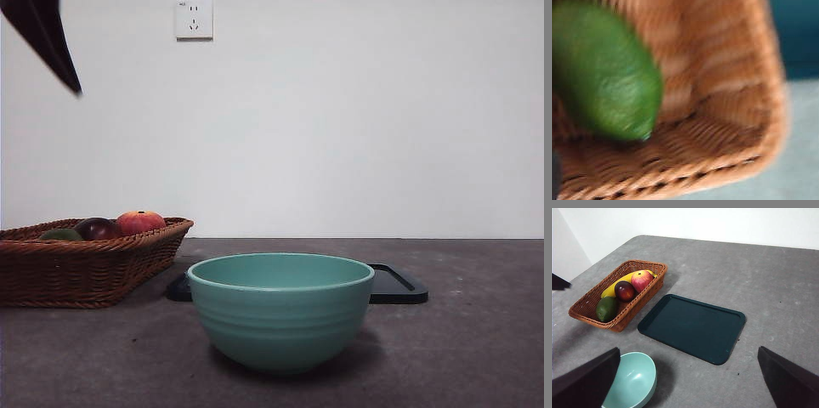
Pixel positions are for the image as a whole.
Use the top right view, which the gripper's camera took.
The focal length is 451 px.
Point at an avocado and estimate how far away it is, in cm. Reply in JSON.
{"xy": [600, 69], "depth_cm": 23.1}
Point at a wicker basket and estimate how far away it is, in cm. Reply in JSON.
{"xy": [747, 27], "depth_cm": 26.7}
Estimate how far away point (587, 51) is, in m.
0.233
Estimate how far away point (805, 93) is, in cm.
34.6
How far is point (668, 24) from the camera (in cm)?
30.5
